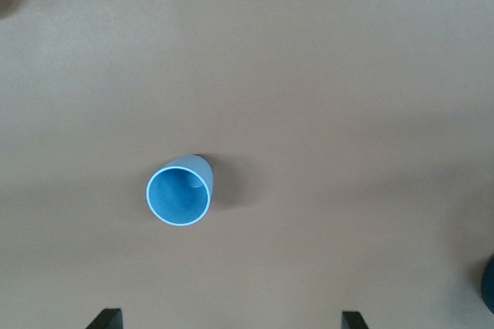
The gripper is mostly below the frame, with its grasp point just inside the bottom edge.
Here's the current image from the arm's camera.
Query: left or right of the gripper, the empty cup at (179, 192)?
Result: left
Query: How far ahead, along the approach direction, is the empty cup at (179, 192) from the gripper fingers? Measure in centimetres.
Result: 36.5
